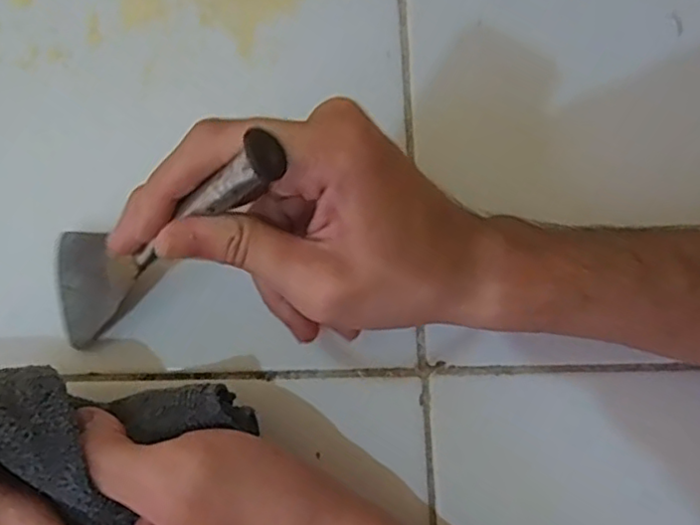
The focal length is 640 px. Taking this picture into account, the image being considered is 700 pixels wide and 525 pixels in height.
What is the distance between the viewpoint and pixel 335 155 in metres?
0.21

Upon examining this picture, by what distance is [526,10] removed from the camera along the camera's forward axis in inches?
13.28

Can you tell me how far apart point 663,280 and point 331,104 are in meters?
0.14

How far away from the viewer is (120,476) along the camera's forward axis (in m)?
0.20

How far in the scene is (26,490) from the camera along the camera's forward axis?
0.20 m

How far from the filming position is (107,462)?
19.8cm

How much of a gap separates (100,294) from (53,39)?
138 millimetres

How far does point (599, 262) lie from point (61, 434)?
0.651ft

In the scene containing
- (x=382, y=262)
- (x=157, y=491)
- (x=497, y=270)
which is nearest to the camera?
(x=157, y=491)

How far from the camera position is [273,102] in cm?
31.4

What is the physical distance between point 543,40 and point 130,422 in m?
0.27

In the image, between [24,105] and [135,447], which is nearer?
[135,447]

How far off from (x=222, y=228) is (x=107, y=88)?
132mm

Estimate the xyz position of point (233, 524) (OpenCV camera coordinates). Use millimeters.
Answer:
(-37, 83, 200)

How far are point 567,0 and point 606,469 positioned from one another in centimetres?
23.2

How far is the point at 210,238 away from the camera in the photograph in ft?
0.73

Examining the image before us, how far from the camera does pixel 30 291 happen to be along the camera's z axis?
284 millimetres

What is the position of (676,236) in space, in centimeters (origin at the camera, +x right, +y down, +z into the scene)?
(13.1, -1.1, 26.8)

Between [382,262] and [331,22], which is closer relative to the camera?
[382,262]

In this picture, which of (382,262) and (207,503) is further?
(382,262)

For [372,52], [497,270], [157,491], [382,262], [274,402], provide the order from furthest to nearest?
[372,52] → [274,402] → [497,270] → [382,262] → [157,491]

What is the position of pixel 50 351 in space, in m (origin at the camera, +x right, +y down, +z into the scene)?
(-0.133, 0.040, 0.276)

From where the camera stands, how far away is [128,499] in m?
0.20
